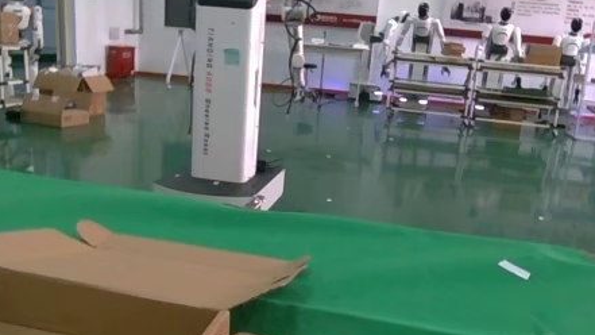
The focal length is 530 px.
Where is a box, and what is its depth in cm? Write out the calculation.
Pixel: (540, 54)
Opposite edges: (526, 53), (561, 56)
Apparent span = sqrt((561 - 526)^2 + (56 - 53)^2) = 35 px
Physical span ≈ 36.8 cm
Depth = focal length * physical span / apparent span = 530 * 36.8 / 35 = 557.3 cm
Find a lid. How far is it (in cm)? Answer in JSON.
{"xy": [189, 274], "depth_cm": 57.1}
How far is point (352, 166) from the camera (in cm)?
414.0
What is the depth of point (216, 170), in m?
2.639
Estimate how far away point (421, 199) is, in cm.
353.5
